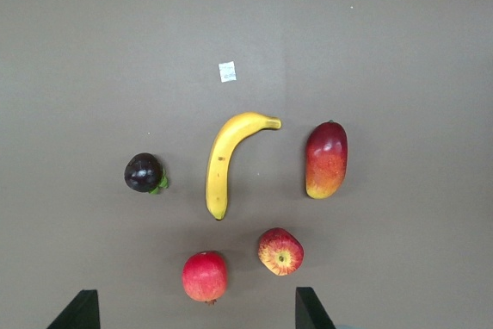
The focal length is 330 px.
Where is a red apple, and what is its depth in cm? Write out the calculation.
Location: (280, 251)
Endpoints: (262, 234), (297, 269)
Apparent span = sqrt((297 - 262)^2 + (269 - 234)^2) = 49 px
Actual span ≈ 7.5 cm
Distance = focal length * actual span / apparent span = 330 * 7.5 / 49 = 50.5 cm
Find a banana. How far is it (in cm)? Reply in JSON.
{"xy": [243, 125], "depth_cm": 51.5}
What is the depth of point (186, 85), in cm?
53.9
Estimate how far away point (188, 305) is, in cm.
60.3
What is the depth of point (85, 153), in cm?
56.3
